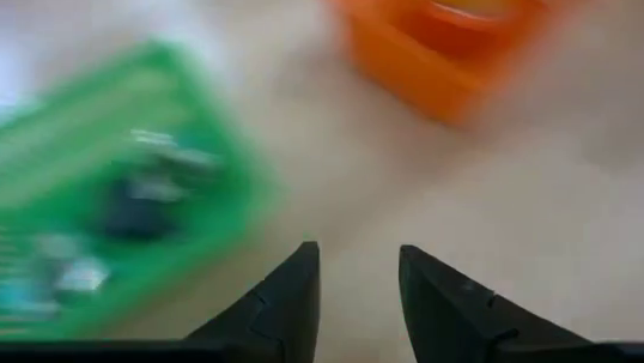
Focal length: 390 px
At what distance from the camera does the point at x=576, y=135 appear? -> 23.3 cm.
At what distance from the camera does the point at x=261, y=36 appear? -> 27.2 cm.
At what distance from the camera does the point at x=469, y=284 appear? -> 7.9 cm.
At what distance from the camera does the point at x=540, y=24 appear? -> 26.2 cm.
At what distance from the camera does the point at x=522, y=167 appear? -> 22.6 cm.
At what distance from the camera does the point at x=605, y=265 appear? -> 20.1 cm.
